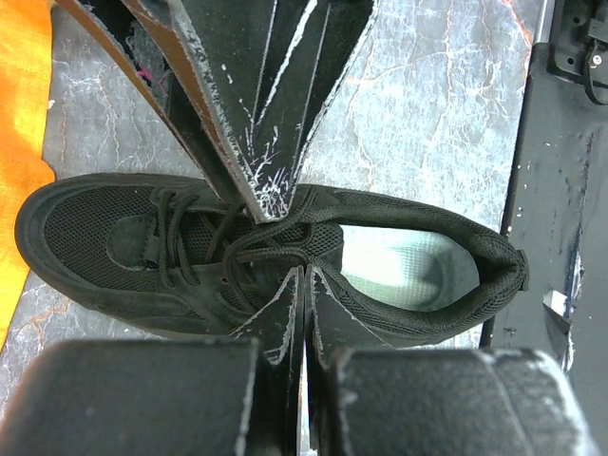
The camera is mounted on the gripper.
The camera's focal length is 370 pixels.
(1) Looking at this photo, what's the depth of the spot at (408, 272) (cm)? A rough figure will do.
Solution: ~23 centimetres.
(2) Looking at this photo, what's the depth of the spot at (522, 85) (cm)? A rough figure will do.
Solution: ~32 centimetres.
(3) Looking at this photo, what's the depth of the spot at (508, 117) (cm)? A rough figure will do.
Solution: ~31 centimetres.
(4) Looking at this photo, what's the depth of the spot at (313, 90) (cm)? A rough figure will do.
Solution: ~12 centimetres.
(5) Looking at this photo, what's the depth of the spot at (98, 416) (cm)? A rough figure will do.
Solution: ~3 centimetres.
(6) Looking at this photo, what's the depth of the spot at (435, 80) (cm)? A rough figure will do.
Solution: ~31 centimetres.
